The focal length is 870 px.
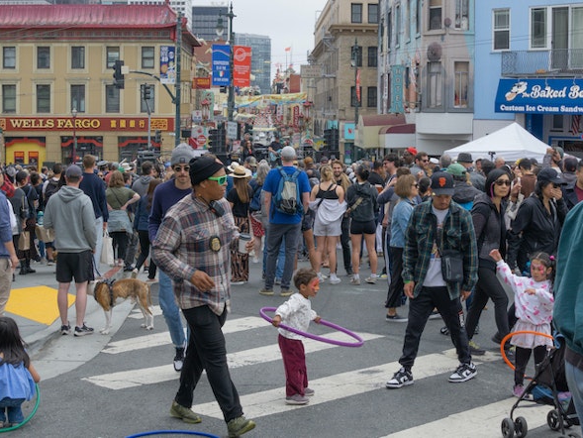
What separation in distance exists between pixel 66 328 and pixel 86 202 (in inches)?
60.5

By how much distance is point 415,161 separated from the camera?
57.9ft

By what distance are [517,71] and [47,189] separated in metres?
24.0

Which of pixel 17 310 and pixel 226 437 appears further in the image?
pixel 17 310

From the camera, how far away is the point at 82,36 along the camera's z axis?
203 feet

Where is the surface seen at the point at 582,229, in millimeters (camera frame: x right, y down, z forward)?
(1340, 48, 3991)

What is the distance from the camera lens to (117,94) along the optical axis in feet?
203

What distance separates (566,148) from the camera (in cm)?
3526

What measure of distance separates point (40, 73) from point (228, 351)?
56.3m

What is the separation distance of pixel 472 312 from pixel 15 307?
20.2ft

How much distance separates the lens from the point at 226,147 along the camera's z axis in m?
32.6

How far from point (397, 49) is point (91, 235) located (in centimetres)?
3728

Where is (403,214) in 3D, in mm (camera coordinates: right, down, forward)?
(1492, -59, 11610)

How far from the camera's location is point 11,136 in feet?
205

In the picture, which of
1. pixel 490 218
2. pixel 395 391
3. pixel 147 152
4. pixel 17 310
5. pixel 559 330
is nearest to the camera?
pixel 559 330

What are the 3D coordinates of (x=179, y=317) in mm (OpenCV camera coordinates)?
(-1093, 963, 8558)

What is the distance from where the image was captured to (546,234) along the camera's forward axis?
990 cm

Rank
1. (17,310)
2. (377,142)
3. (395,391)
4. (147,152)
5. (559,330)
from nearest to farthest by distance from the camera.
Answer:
(559,330)
(395,391)
(17,310)
(147,152)
(377,142)

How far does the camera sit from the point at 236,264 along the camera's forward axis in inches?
566

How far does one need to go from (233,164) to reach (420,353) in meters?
6.41

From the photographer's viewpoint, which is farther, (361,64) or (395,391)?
(361,64)

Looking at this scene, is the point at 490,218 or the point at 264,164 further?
the point at 264,164

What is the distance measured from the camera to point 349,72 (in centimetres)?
6767
